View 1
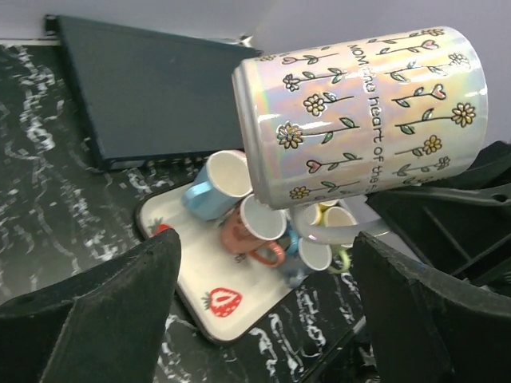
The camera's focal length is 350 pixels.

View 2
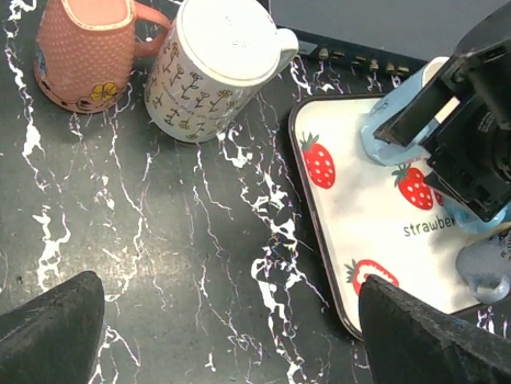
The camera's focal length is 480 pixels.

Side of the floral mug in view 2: left.
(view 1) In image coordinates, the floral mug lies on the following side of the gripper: right.
